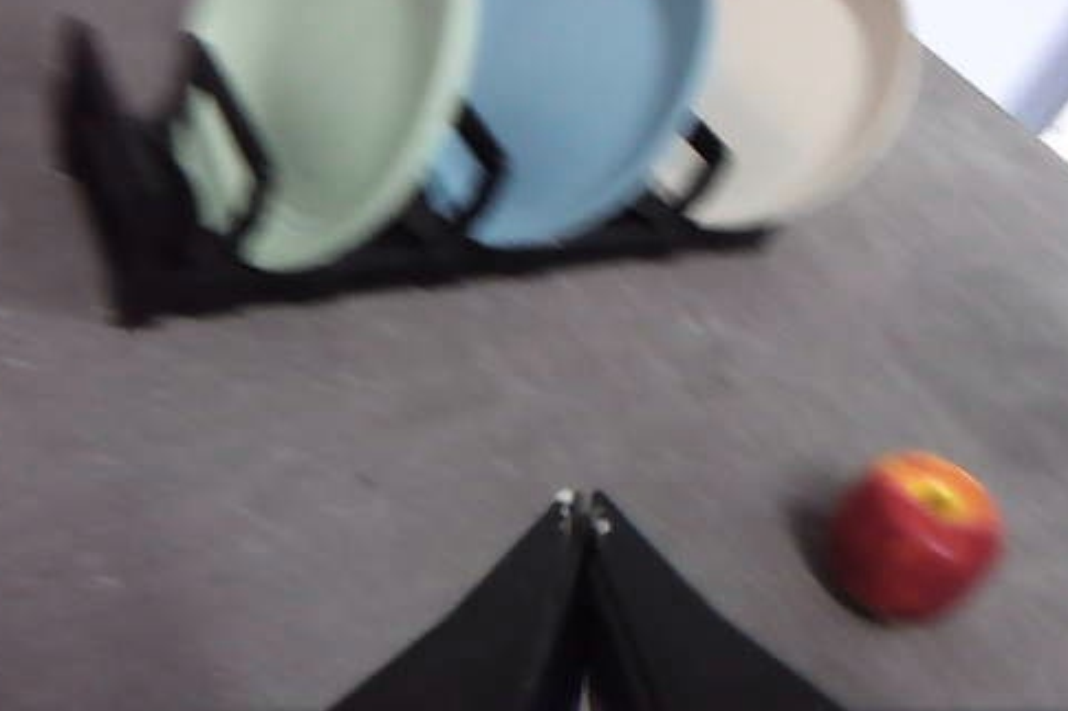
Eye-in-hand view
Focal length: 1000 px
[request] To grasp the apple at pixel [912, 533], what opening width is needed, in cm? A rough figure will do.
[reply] 8
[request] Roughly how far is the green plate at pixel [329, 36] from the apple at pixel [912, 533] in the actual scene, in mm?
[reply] 345
